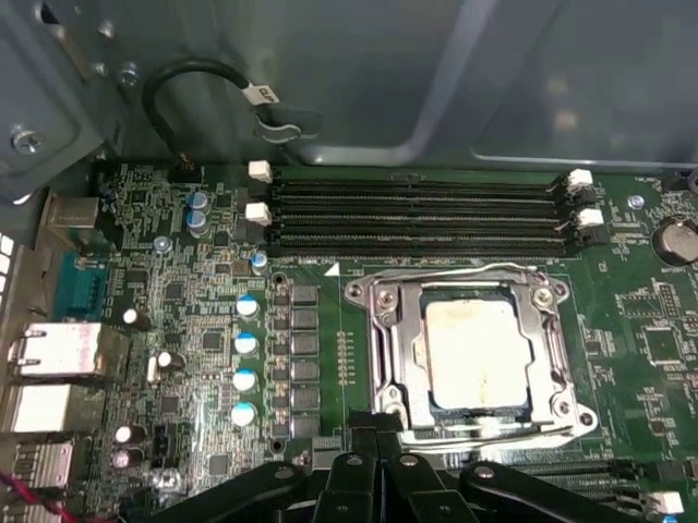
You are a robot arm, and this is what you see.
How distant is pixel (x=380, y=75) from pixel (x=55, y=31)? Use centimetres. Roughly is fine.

Approximately 10 centimetres.

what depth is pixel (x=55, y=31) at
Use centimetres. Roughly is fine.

11 centimetres.

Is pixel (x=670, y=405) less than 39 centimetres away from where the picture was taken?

Yes

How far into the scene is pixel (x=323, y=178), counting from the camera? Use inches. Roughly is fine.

It's roughly 8 inches from the lens.

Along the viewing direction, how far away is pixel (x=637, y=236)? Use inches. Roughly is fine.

Somewhere near 8 inches.

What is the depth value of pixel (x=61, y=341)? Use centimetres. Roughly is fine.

The camera is 14 centimetres from pixel (x=61, y=341).

